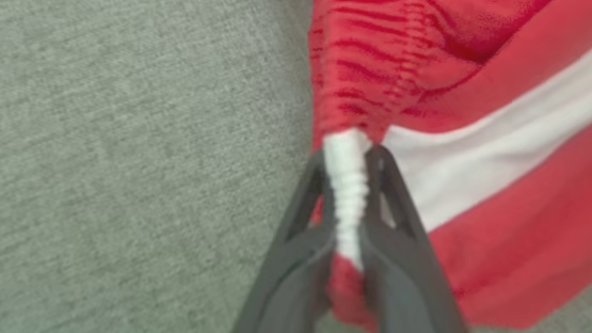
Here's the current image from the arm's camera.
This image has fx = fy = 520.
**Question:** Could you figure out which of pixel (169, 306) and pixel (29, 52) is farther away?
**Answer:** Pixel (29, 52).

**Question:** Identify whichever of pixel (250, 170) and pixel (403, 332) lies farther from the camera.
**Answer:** Pixel (250, 170).

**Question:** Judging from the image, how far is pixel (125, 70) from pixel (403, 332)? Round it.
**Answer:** About 10 cm.

